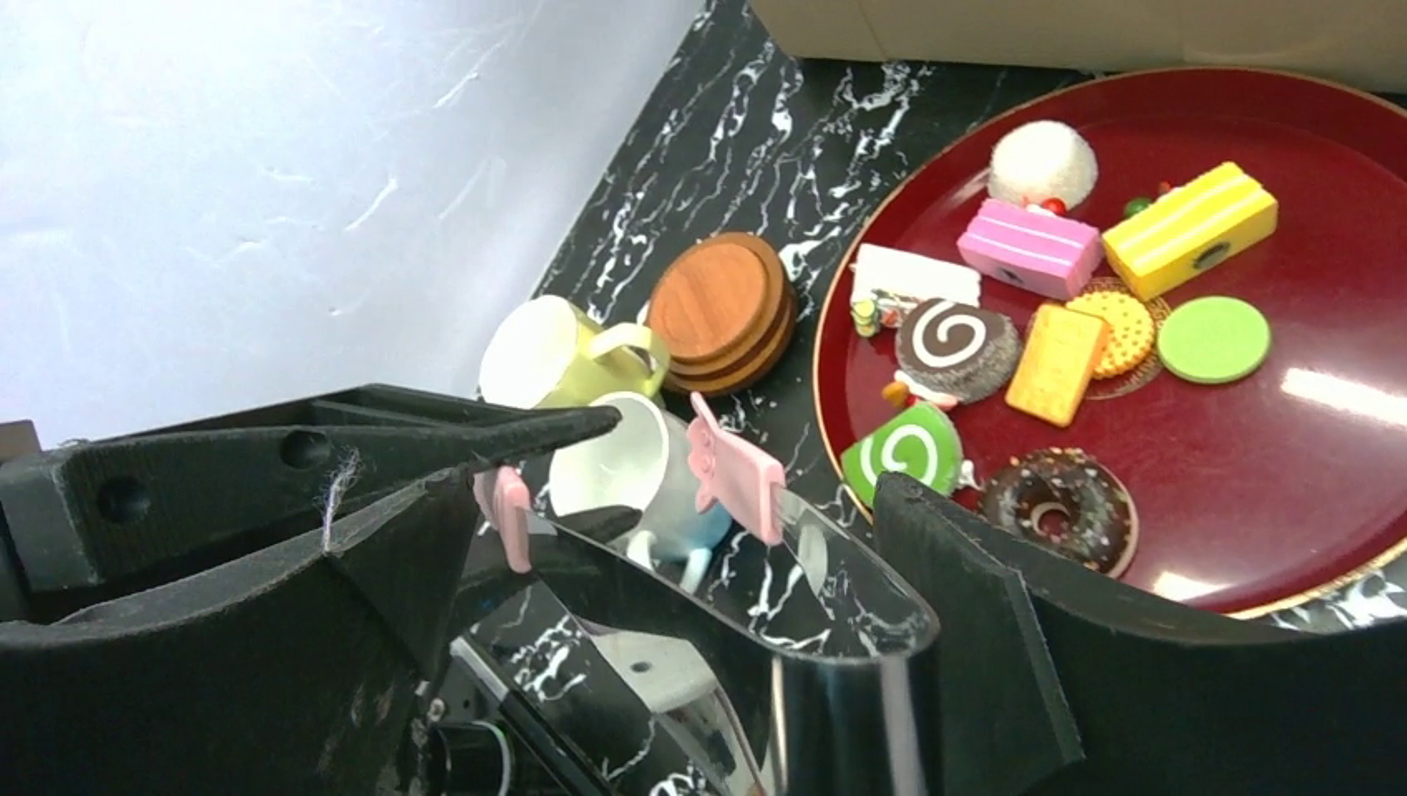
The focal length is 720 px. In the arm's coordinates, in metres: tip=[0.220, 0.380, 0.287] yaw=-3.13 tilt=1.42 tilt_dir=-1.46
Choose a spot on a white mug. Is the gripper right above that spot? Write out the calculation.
White mug: at (623, 468)
Spot straight below the gripper: (1000, 665)
Gap right in the picture ≈ -0.180 m
Gap up in the picture ≈ 0.125 m
Picture right, in the arm's axes = (cos(yaw), sin(yaw)) = (cos(-3.13), sin(-3.13)) = (-1.000, -0.012)
Picture up, in the arm's axes = (-sin(yaw), cos(yaw)) = (0.012, -1.000)
Move = gap right × picture right + gap up × picture up = -0.180 × (-1.000, -0.012) + 0.125 × (0.012, -1.000) = (0.181, -0.123) m
Goal = tip + move = (0.220, 0.380) + (0.181, -0.123) = (0.401, 0.257) m
Length of the move = √(0.181² + (-0.123)²) = 0.219 m
Lined up (within 0.02 m)? 0.219 ≥ 0.02, so no
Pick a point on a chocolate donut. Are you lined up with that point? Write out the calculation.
Chocolate donut: at (1052, 480)
Spot straight below the gripper: (1000, 665)
Gap right in the picture ≈ 0.047 m
Gap up in the picture ≈ 0.072 m
Picture right, in the arm's axes = (cos(yaw), sin(yaw)) = (cos(-3.13), sin(-3.13)) = (-1.000, -0.012)
Picture up, in the arm's axes = (-sin(yaw), cos(yaw)) = (0.012, -1.000)
Move = gap right × picture right + gap up × picture up = 0.047 × (-1.000, -0.012) + 0.072 × (0.012, -1.000) = (-0.046, -0.073) m
Goal = tip + move = (0.220, 0.380) + (-0.046, -0.073) = (0.174, 0.307) m
Length of the move = √((-0.046)² + (-0.073)²) = 0.086 m
Lined up (within 0.02 m)? 0.086 ≥ 0.02, so no
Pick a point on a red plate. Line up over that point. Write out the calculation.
Red plate: at (1258, 463)
Spot straight below the gripper: (1000, 665)
Gap right in the picture ≈ 0.127 m
Gap up in the picture ≈ 0.072 m
Picture right, in the arm's axes = (cos(yaw), sin(yaw)) = (cos(-3.13), sin(-3.13)) = (-1.000, -0.012)
Picture up, in the arm's axes = (-sin(yaw), cos(yaw)) = (0.012, -1.000)
Move = gap right × picture right + gap up × picture up = 0.127 × (-1.000, -0.012) + 0.072 × (0.012, -1.000) = (-0.126, -0.074) m
Goal = tip + move = (0.220, 0.380) + (-0.126, -0.074) = (0.094, 0.306) m
Length of the move = √((-0.126)² + (-0.074)²) = 0.146 m
Lined up before moving (within 0.02 m)? 0.146 ≥ 0.02, so no
